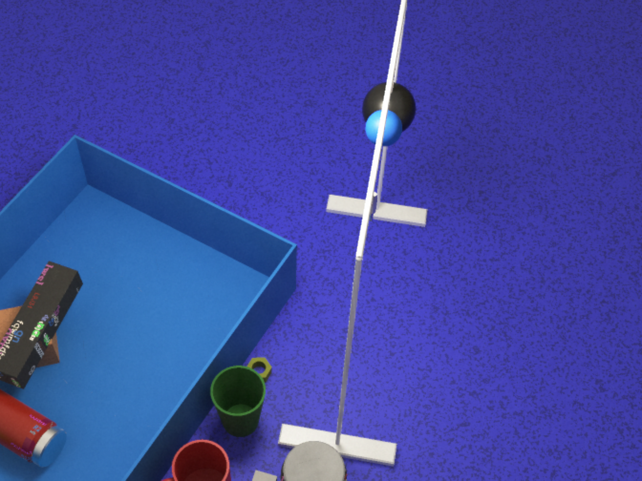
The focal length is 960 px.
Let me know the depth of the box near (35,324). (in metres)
1.31
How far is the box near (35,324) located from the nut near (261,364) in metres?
0.32
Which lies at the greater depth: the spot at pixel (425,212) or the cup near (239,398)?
spot at pixel (425,212)
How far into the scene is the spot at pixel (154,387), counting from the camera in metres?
1.37
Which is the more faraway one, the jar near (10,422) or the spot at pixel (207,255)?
spot at pixel (207,255)
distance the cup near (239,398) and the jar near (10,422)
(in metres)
0.31
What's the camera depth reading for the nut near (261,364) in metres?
1.39
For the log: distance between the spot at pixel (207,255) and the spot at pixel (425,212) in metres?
0.35
